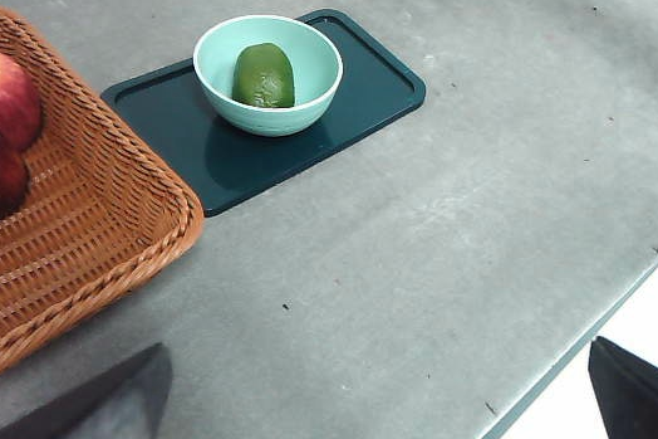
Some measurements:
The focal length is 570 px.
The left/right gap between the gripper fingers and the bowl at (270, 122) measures 93 mm to the left.
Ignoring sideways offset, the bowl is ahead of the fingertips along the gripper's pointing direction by 360 mm.
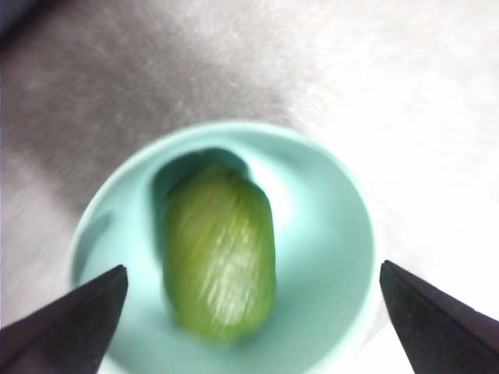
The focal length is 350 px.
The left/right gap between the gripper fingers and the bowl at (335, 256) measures 37 mm to the right.
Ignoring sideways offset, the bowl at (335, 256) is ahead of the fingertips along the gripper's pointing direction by 41 mm.
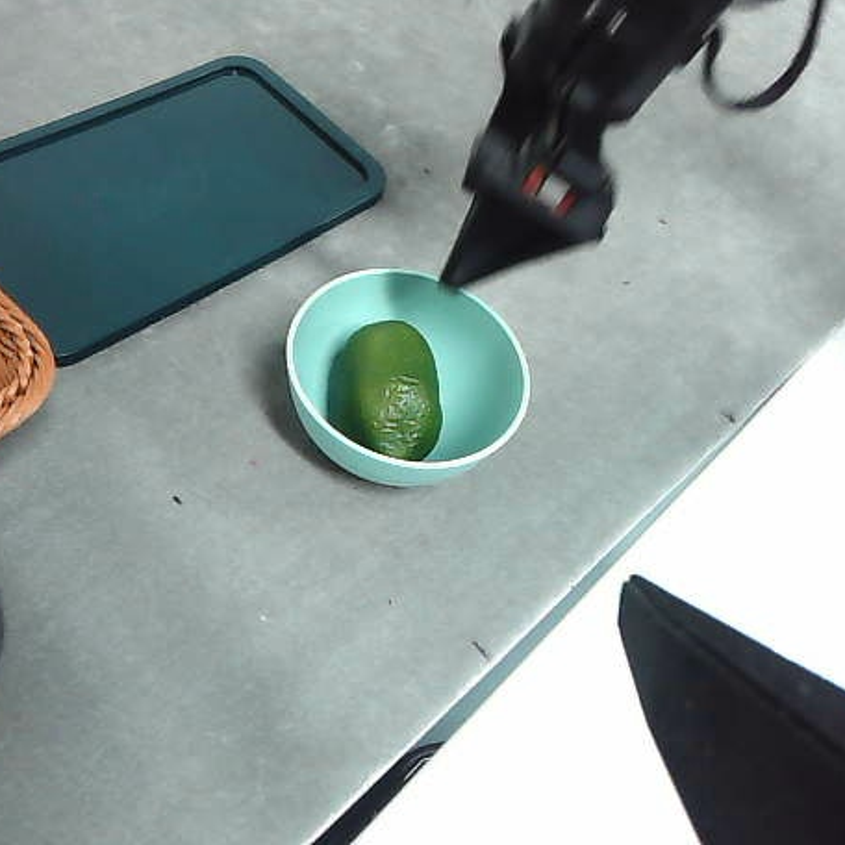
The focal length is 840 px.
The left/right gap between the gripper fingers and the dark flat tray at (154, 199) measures 100 mm to the left.
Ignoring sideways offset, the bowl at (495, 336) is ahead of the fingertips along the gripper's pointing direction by 318 mm.
